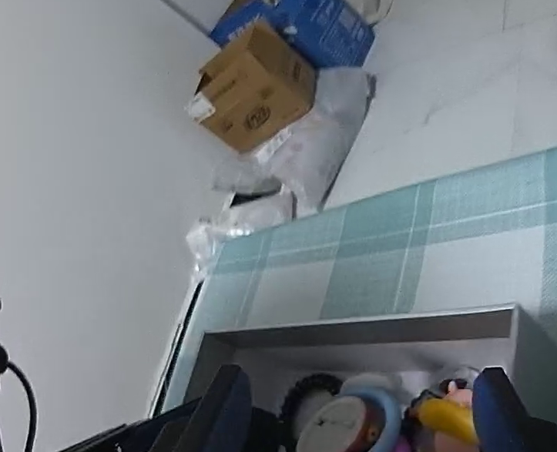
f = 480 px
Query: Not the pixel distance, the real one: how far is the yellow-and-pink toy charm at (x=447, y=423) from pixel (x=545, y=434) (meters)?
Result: About 0.086 m.
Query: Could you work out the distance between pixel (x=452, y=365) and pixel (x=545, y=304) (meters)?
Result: About 0.049 m.
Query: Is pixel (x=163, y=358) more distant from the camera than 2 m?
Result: No.
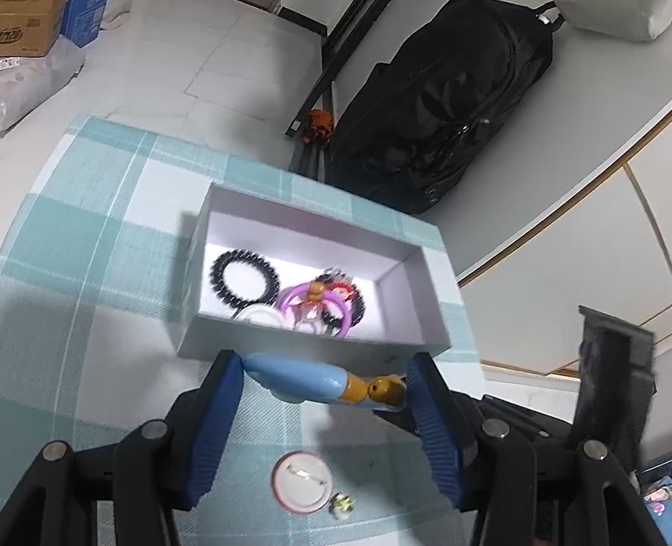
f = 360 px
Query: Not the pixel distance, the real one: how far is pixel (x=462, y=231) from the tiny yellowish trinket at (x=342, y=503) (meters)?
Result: About 0.453 m.
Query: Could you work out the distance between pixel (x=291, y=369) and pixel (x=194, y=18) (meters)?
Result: About 1.895 m.
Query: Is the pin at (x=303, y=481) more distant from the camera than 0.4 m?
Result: No.
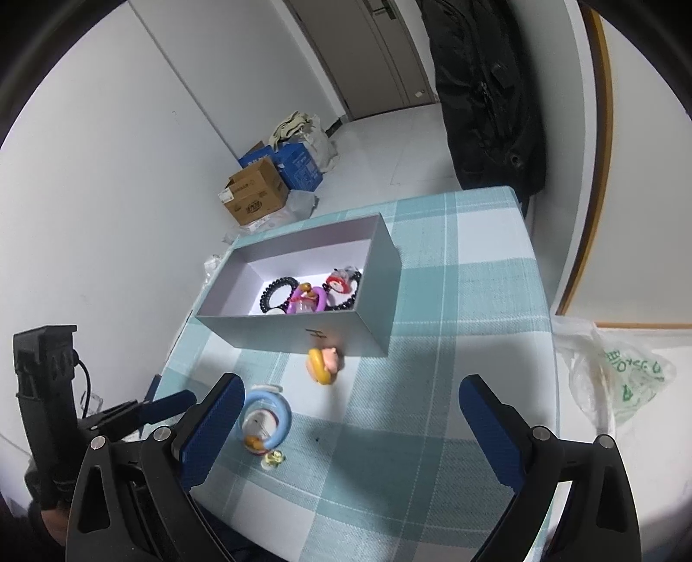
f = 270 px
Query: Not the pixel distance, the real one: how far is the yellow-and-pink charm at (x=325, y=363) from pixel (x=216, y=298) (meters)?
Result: About 0.150 m.
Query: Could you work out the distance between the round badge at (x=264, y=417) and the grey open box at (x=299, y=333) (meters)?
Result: About 0.083 m.
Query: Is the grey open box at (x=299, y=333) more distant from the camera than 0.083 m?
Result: Yes.
